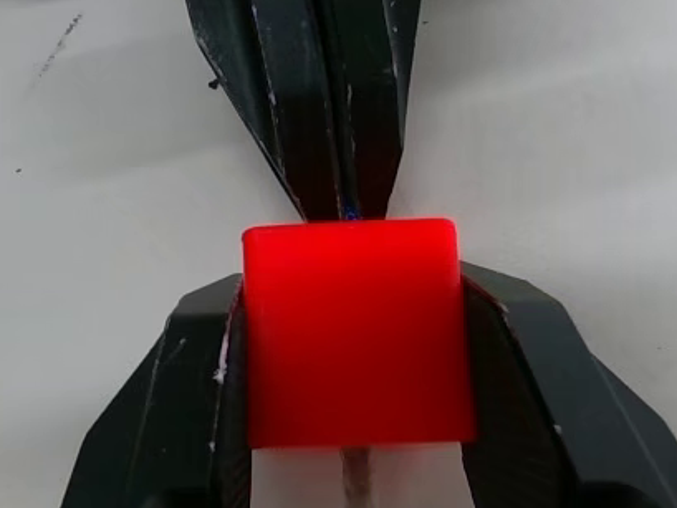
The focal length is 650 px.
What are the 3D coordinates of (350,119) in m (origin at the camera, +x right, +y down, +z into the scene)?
(0.002, -0.020, 0.096)

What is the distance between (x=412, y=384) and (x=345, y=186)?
34mm

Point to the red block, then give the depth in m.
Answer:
[355,330], 0.083 m

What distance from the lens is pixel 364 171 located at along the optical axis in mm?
99

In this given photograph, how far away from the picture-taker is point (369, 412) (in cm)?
8.2

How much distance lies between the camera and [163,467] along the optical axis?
0.195 ft

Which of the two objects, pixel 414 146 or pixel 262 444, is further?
pixel 414 146

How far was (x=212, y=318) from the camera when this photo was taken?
0.245 ft

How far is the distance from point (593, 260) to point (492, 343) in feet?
0.146

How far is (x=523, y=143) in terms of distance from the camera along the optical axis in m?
0.116

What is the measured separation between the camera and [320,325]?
0.083m

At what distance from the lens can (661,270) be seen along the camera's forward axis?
112 millimetres

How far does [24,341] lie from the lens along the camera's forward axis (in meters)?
0.106

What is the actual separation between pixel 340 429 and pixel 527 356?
1.02 inches

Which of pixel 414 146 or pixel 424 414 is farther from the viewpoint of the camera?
pixel 414 146

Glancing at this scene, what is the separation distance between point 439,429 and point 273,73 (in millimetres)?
54

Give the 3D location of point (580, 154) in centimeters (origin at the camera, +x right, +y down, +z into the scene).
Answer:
(4.2, -1.7, 11.6)
